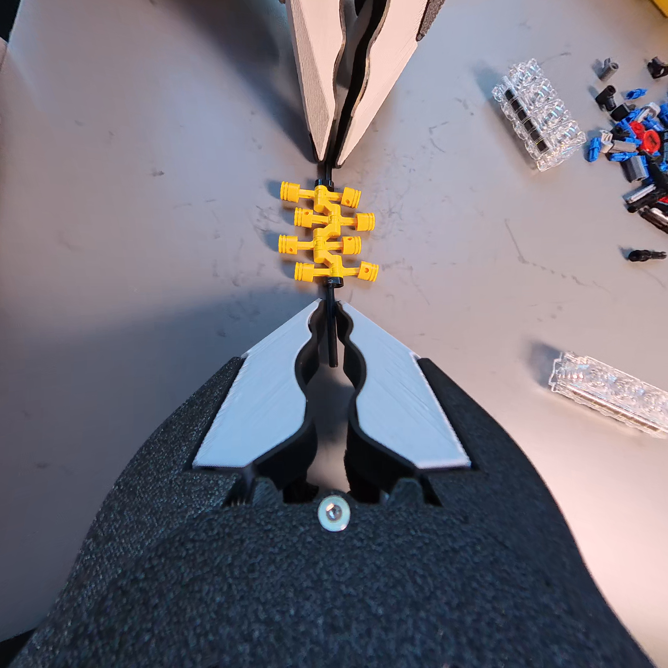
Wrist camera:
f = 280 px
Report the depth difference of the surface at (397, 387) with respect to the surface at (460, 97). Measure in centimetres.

-10.6

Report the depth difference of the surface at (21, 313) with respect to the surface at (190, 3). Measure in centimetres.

-4.3

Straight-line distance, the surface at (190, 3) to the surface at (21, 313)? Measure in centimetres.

21.5

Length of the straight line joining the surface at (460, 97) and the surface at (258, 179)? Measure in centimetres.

15.1

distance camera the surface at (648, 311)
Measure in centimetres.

17.7

